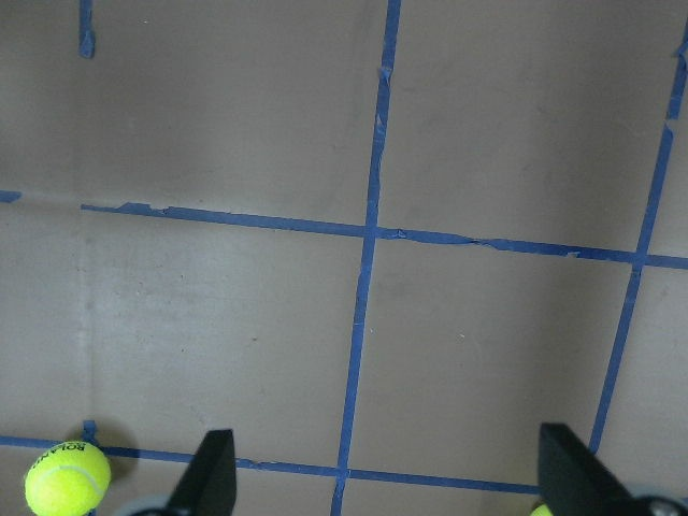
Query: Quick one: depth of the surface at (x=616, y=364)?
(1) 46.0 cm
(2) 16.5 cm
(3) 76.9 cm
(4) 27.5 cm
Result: (1) 46.0 cm
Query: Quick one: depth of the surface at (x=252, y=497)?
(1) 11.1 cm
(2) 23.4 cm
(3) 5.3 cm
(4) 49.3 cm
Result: (4) 49.3 cm
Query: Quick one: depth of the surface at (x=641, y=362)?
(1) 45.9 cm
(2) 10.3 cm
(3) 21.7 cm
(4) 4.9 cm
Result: (1) 45.9 cm
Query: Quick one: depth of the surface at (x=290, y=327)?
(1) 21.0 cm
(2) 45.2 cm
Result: (2) 45.2 cm
